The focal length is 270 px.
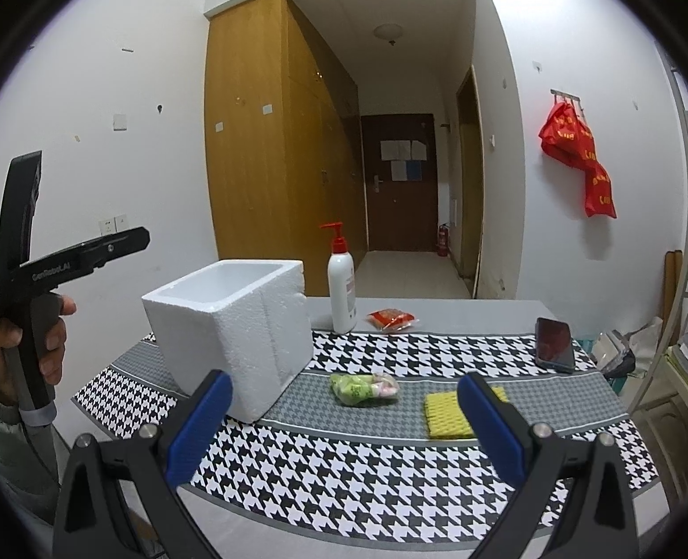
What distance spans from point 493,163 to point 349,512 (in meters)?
1.949

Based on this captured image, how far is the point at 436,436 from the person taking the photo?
0.255m

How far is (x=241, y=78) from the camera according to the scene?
1270mm

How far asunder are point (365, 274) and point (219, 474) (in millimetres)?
2964

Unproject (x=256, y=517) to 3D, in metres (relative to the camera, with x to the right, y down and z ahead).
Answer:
(-0.083, 0.222, 0.173)

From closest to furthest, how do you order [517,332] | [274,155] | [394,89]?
[517,332], [274,155], [394,89]

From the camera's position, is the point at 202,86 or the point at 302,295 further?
the point at 202,86

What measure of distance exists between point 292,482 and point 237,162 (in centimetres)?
168.0

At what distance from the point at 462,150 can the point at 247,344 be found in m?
2.820

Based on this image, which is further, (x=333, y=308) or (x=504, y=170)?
(x=504, y=170)

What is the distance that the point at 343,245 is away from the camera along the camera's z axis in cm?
46.6

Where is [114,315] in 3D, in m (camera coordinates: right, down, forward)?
(-1.077, 0.149, 0.929)

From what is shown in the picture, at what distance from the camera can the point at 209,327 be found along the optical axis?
24.4 cm

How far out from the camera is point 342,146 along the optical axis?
2558 mm

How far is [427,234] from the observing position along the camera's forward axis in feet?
12.476

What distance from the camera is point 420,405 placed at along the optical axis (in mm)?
311

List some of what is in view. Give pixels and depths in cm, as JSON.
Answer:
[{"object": "black phone", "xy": [554, 345], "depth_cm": 35.7}, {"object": "yellow sponge", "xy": [445, 414], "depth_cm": 26.8}, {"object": "green soft packet", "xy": [363, 388], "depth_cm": 31.2}, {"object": "box", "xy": [237, 333], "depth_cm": 26.4}, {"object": "pump bottle", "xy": [341, 286], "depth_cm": 46.6}, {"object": "red packet", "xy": [390, 320], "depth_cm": 48.9}]

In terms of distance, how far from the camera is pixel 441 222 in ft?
12.097
